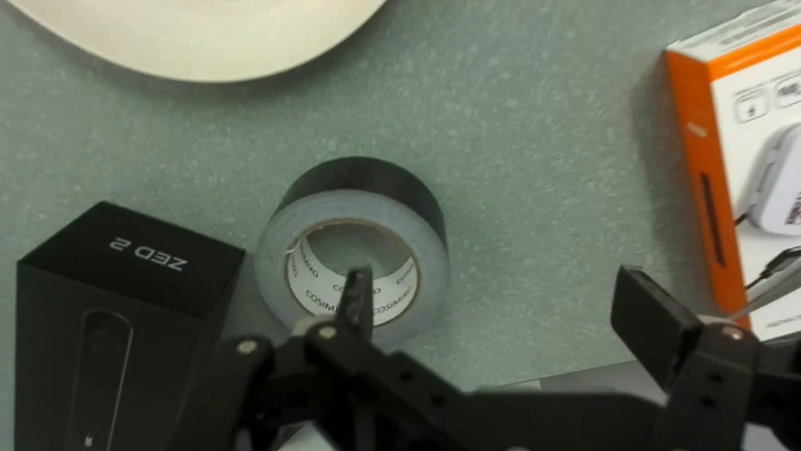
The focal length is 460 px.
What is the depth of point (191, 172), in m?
0.295
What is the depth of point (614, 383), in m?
0.375
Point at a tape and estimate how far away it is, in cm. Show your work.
Position in the image: (357, 196)
Edge pixels: (264, 230), (449, 265)
Size in pixels = √((449 - 264)² + (265 - 230)²) = 188 px
Physical size ≈ 10.6 cm
Depth = focal length × physical size / size in pixels = 460 × 10.6 / 188 = 25.9 cm
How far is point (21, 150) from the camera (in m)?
0.290
